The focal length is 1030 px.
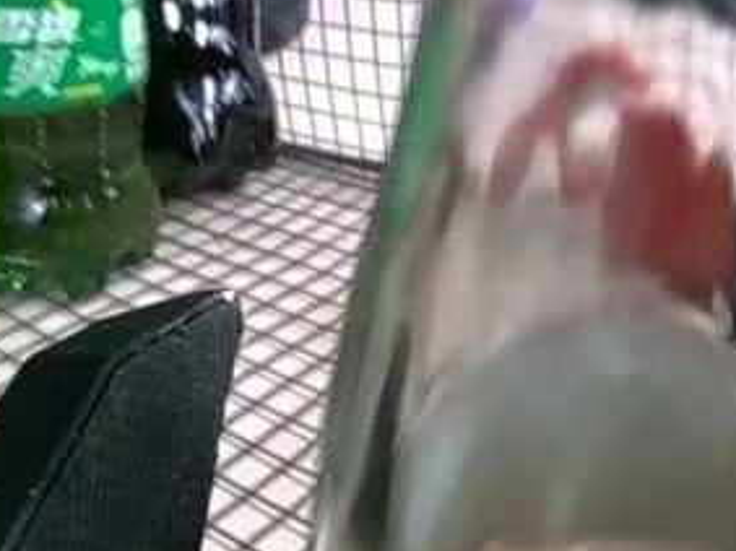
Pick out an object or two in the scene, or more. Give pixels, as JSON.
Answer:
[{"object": "glass bottle", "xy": [648, 279]}]

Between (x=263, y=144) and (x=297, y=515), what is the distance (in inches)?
7.38

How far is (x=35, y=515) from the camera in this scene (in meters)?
0.066

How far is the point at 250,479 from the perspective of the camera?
0.248 meters

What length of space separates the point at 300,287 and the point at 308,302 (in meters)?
0.012

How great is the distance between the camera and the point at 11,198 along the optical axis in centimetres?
31.7

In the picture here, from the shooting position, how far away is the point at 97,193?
12.75 inches

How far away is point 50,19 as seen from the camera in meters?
0.291

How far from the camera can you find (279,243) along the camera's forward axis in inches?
14.21

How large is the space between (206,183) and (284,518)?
0.187m

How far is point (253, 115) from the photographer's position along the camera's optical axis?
0.382m

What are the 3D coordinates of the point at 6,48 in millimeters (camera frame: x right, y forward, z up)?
(-97, 291, 62)

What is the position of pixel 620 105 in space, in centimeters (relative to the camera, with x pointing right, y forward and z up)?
(1.7, 6.9, 1.2)

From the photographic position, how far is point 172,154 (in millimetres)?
372
